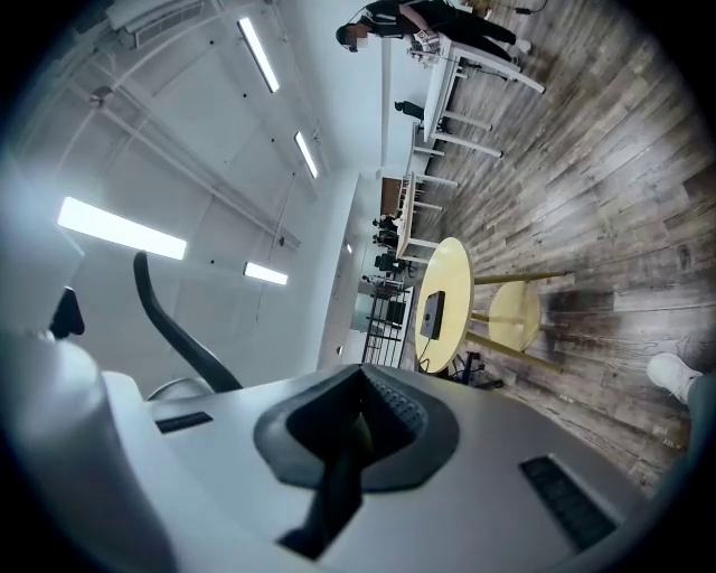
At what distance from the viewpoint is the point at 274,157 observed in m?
2.924

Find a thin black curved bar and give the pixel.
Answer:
[166, 320]

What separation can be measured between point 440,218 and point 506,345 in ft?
9.978

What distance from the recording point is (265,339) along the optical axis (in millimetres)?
4262

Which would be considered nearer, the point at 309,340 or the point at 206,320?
the point at 206,320

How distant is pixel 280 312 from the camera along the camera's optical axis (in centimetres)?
463.9

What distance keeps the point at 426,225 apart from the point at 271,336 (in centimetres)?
525.7

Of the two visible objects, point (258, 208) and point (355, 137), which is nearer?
point (258, 208)

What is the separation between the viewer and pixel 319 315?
4640 mm

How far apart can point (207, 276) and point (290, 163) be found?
3178 mm

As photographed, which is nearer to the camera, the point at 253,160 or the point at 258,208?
the point at 253,160

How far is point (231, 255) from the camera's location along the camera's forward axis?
2808mm

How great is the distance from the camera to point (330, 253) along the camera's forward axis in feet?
15.786

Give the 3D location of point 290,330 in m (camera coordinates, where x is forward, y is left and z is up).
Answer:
(4.633, 2.020, -1.380)

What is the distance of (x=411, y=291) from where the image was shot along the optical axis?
4.458 meters

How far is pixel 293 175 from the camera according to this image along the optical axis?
147.22 inches

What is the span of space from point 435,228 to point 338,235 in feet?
8.967

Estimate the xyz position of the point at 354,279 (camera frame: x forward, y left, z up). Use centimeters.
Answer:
(614.8, 19.5, 15.9)
